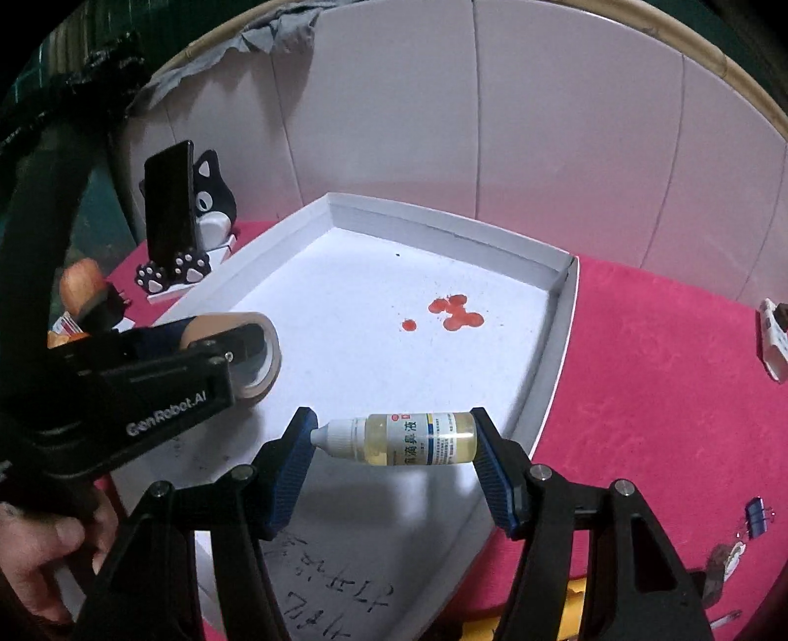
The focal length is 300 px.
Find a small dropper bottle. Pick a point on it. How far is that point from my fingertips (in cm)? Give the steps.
Where the fingertips would meet: pixel (392, 416), depth: about 12.9 cm
Small dropper bottle: pixel (419, 439), depth: about 9.5 cm
Ahead = object depth - fingertip depth = 9.5 - 12.9 = -3.4 cm
Right of the fingertips: about 0.8 cm
Down from the fingertips: about -0.2 cm
Distance = sqrt(ahead^2 + right^2 + down^2) = sqrt((-3.4)^2 + 0.8^2 + (-0.2)^2) = 3.5 cm
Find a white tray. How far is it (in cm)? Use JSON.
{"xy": [443, 222], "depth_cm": 24.6}
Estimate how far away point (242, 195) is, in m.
0.328
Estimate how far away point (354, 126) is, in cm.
23.9
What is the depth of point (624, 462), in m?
0.127
